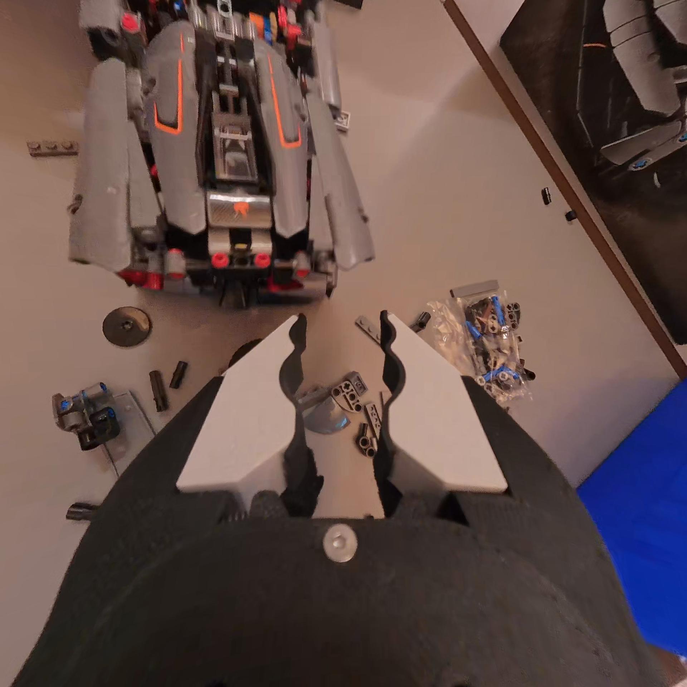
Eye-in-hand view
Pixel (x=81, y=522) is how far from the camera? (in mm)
148 mm
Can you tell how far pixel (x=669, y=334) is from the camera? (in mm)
299 mm
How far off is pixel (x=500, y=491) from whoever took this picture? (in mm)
62 mm
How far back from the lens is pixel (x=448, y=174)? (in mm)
264 mm
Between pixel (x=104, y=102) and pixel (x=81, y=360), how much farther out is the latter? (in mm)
43 mm
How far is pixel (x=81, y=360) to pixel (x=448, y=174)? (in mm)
310 mm
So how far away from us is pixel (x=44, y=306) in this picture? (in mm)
163 mm
